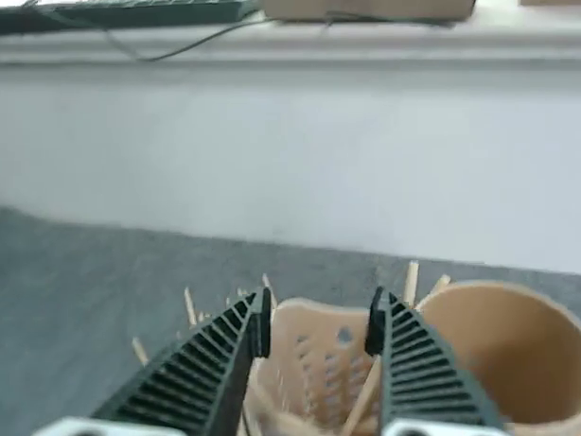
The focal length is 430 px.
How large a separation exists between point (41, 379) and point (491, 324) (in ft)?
1.356

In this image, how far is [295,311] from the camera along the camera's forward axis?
0.766 ft

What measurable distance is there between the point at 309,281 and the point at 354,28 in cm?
27.7

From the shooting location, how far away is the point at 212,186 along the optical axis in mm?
548

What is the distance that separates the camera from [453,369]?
90 millimetres

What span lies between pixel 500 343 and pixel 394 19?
266 millimetres

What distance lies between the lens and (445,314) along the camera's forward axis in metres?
0.203

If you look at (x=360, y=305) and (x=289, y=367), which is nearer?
(x=289, y=367)

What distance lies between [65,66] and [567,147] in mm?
546

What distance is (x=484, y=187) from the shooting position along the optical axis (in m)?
0.440

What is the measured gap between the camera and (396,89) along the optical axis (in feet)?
1.346

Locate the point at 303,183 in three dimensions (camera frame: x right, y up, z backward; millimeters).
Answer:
(15, 40, -504)

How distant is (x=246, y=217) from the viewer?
1.835ft

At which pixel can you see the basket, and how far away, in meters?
[315, 355], 0.251 meters

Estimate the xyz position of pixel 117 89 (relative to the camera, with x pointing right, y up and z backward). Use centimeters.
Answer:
(-20.3, 15.1, -50.7)

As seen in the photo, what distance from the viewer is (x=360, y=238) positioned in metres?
0.523

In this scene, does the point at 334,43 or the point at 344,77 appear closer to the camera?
the point at 334,43

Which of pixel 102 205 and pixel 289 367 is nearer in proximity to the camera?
pixel 289 367
